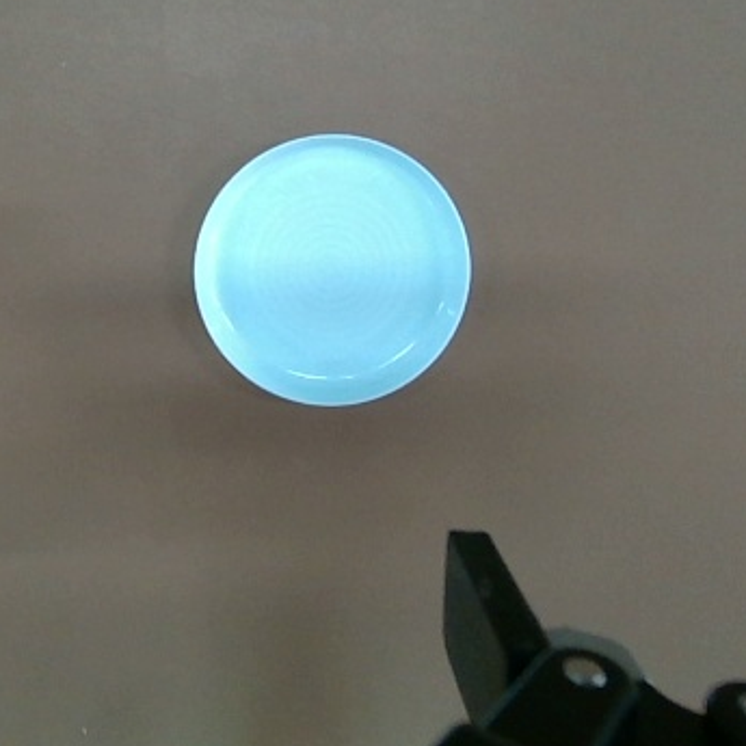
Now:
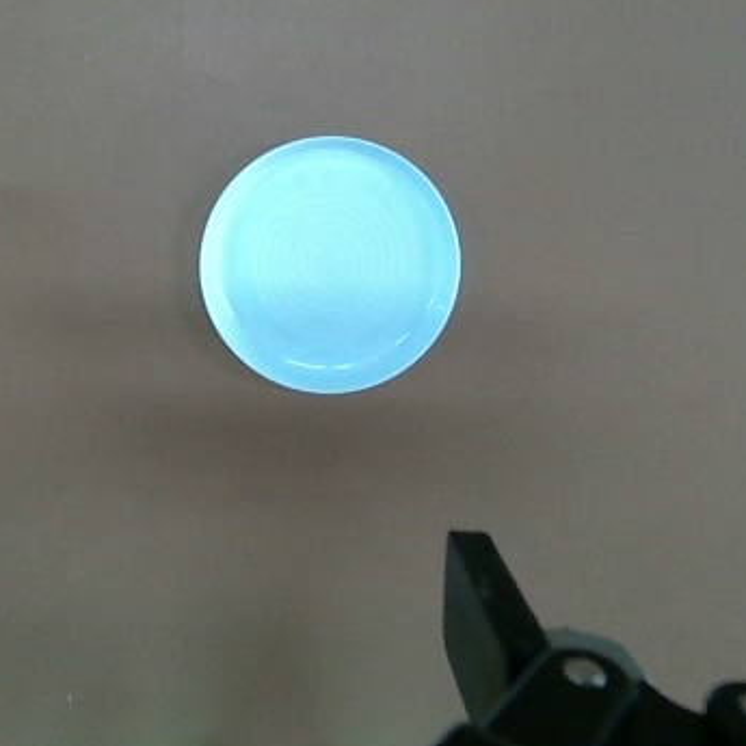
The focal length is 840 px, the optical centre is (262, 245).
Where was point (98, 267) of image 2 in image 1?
[88, 283]
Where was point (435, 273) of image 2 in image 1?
[444, 274]
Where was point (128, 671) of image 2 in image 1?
[143, 699]
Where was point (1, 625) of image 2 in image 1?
[8, 658]
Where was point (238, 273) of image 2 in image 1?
[236, 283]
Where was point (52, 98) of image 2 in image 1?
[30, 108]
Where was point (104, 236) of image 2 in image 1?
[93, 251]
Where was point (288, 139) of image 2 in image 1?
[282, 139]
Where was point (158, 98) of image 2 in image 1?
[142, 103]
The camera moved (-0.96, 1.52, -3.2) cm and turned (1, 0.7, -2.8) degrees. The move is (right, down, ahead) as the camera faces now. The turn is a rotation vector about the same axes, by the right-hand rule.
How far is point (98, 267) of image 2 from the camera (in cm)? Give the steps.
Match in image 1: (88, 283)
Lens distortion: small
Corrected for the turn = (88, 283) rotated by (-1, -0.7, 2.8) degrees = (75, 289)
Shift in x = 75 − 98 = -23 px
Pixels from centre = 75 − 262 = -187 px
Depth = (focal length × move right − pixels from centre × move ahead) ÷ shift = (840 × (-0.96) − (-187) × (-3.2)) ÷ (-23) = (-806.4 − 598.4) ÷ (-23) = -1404.8 ÷ (-23) = 61.1 cm
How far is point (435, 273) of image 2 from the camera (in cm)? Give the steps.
Match in image 1: (444, 274)
Lens distortion: small
Corrected for the turn = (444, 274) rotated by (-1, -0.7, 2.8) degrees = (431, 297)
Shift in y = 297 − 273 = 24 px
Pixels from centre = 297 − 245 = 52 px
Depth = (focal length × move down − pixels from centre × move ahead) ÷ shift = (840 × 1.52 − 52 × (-3.2)) ÷ 24 = (1276.8 − (-166.4)) ÷ 24 = 1443.2 ÷ 24 = 60.1 cm
